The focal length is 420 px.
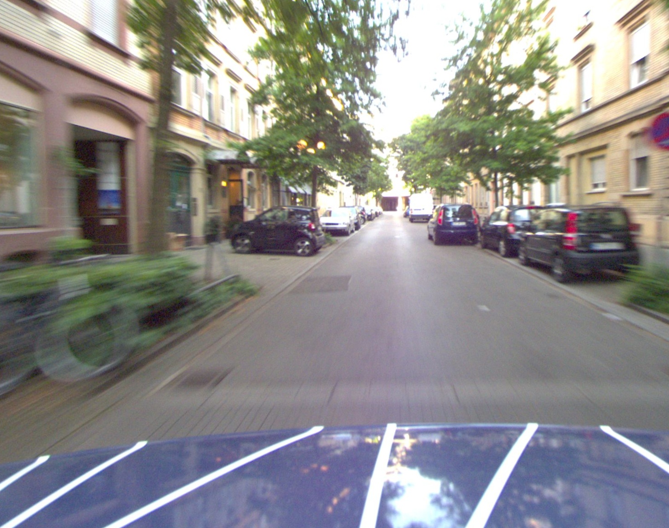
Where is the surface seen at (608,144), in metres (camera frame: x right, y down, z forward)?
(10.36, -4.45, 14.02)

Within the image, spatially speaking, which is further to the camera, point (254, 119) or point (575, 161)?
point (254, 119)

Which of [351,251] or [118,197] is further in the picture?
[351,251]

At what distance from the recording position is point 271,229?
13.0 meters

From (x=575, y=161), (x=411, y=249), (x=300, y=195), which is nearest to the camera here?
(x=411, y=249)

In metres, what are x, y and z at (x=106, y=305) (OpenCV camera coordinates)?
(-2.06, 0.35, 4.28)

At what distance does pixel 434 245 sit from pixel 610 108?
823 cm

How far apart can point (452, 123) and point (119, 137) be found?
10.9 meters

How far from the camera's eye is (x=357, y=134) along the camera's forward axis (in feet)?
51.1

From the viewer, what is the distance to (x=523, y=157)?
15.0 metres

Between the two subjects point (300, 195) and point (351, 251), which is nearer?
point (351, 251)

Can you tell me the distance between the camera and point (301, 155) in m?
18.3

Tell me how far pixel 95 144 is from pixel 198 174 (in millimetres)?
3402

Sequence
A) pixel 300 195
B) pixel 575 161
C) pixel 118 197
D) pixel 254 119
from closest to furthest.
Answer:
pixel 118 197 < pixel 575 161 < pixel 254 119 < pixel 300 195

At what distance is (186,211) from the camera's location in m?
15.4

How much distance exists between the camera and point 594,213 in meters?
7.09

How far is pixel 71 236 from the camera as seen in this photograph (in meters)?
9.69

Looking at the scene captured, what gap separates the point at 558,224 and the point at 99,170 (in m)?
12.0

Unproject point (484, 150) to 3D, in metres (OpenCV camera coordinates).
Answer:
(6.65, -4.95, 17.07)

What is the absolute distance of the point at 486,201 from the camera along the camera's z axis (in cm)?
3471

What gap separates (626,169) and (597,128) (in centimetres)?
245

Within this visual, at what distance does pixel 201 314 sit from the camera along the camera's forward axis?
20.2 feet

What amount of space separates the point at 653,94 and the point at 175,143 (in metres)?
14.9
